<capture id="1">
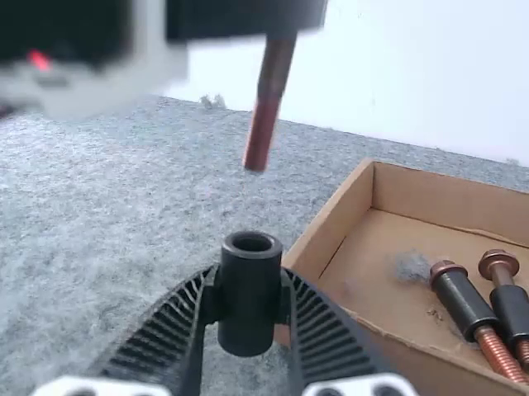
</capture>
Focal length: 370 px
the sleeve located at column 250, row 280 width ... 19 millimetres.
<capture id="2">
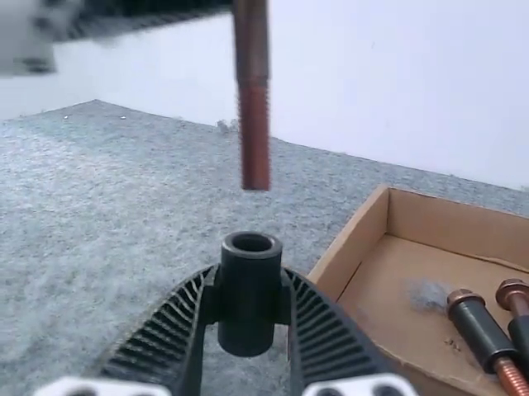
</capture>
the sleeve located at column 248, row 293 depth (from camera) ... 114 millimetres.
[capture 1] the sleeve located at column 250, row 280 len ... 38 millimetres.
